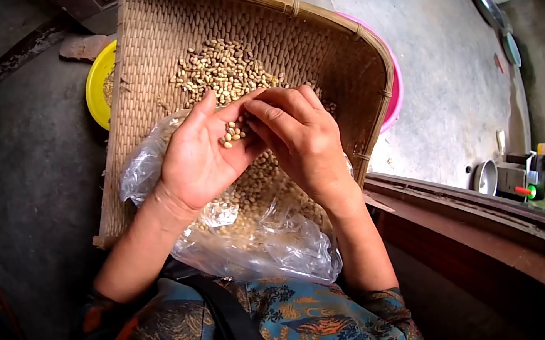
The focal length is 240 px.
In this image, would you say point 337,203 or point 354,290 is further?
point 354,290

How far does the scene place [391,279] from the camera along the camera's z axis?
29.6cm

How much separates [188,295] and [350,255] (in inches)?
8.08

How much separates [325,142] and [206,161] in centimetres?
12.3

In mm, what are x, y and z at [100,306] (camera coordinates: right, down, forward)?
(-207, 169, 199)

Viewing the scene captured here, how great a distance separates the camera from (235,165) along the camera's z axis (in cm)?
25.8

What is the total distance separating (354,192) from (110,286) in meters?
0.320

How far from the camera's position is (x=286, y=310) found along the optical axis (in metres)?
0.193

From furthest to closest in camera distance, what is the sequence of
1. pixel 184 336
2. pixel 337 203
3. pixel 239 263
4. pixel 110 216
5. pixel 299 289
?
1. pixel 110 216
2. pixel 239 263
3. pixel 337 203
4. pixel 299 289
5. pixel 184 336

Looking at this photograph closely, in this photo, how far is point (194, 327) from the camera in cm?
16.4

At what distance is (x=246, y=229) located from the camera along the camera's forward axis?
12.69 inches

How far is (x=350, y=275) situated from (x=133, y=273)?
0.288m

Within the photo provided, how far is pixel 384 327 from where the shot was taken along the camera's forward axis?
180mm

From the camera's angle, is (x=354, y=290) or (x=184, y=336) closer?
(x=184, y=336)

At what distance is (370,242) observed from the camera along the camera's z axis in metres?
0.277

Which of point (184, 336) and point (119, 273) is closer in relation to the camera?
point (184, 336)

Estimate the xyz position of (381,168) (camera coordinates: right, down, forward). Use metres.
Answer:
(0.512, -0.014, 1.028)

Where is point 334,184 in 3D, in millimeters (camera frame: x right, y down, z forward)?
(65, 15, 243)

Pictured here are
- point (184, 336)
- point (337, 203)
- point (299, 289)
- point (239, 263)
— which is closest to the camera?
point (184, 336)

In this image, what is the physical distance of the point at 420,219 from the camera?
1.301 ft

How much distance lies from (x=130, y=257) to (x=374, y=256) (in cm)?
30.5

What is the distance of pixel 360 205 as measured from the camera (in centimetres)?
26.6

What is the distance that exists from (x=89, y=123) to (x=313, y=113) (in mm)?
896
